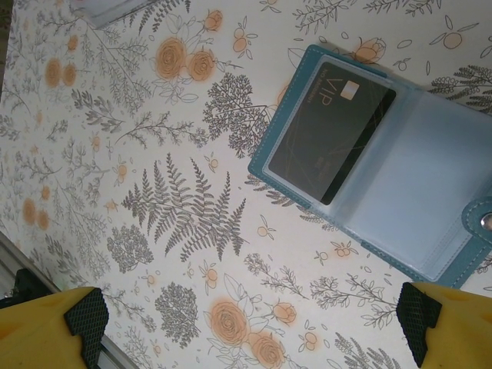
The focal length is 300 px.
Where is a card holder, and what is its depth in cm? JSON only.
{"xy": [430, 193], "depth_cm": 17.8}
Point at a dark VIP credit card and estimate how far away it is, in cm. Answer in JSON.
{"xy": [330, 131], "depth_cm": 20.4}
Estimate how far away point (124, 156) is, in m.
0.327
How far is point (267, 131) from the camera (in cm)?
22.9
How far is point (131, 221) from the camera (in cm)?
32.4
